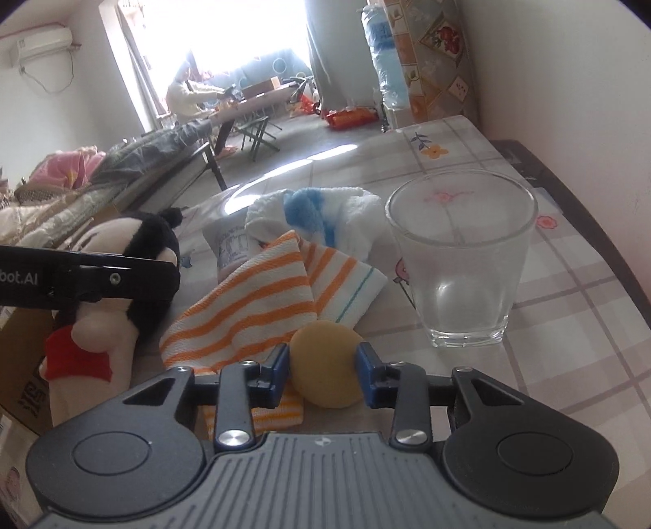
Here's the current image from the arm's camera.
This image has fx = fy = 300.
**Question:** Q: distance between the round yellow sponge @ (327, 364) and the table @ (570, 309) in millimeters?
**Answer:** 154 mm.

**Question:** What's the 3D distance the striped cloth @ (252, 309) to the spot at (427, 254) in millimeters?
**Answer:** 111 mm.

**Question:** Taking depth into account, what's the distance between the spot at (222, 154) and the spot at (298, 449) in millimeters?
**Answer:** 3008 mm.

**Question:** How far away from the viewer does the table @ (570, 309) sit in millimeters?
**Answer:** 144 mm.

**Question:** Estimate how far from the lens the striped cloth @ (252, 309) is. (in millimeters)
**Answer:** 183 mm.

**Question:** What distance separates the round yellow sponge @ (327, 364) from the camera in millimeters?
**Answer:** 153 mm.

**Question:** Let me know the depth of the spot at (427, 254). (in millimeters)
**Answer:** 118 mm.

